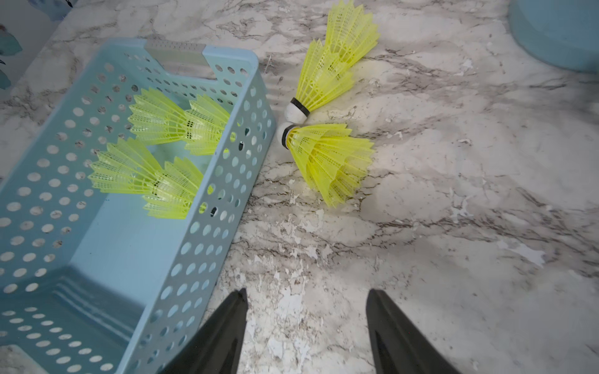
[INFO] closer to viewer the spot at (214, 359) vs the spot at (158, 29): spot at (214, 359)
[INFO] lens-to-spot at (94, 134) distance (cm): 23.4
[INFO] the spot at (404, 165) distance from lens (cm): 21.3
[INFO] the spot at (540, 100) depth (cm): 20.7
